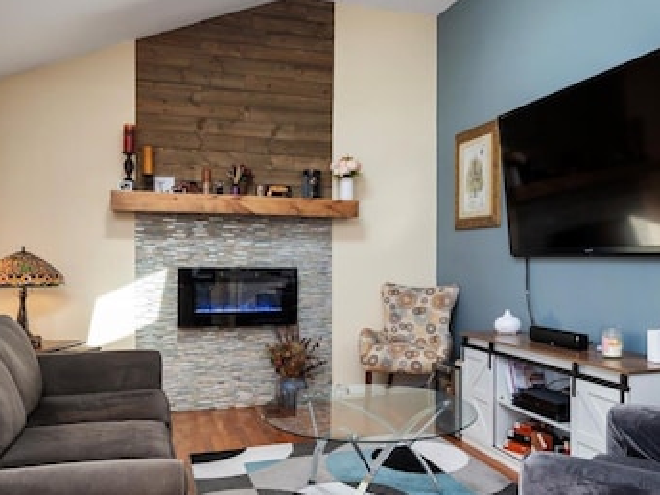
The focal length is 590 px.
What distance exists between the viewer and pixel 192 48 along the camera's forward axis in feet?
15.3

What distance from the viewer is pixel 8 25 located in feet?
11.5

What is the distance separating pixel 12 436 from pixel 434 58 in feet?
13.8

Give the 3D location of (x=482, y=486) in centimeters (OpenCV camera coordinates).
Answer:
(77, 120, 290)

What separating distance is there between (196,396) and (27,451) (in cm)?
251

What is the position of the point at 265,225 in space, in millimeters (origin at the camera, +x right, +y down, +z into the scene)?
(-498, -169, 4740)

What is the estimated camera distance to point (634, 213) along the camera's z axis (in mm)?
2794

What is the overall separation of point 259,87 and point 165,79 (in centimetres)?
70

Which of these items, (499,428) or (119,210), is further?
(119,210)

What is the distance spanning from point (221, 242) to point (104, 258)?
2.78 feet

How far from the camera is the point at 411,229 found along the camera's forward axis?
4974mm

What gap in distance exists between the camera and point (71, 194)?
14.6 ft

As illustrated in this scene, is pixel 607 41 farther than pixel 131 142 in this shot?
No

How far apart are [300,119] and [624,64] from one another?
2.62 metres

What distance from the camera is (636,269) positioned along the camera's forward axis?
9.55 feet

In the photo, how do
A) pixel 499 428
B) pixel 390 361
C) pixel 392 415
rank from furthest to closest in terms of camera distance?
1. pixel 390 361
2. pixel 499 428
3. pixel 392 415

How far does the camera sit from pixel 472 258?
4411mm

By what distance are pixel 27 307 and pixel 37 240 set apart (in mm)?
480

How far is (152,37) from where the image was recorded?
4.60m

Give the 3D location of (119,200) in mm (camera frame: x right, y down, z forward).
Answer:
(-1472, -326, 4300)

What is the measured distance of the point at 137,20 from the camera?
4.16 metres

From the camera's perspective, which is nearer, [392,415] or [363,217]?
[392,415]

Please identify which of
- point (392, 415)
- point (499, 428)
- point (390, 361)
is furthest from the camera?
point (390, 361)
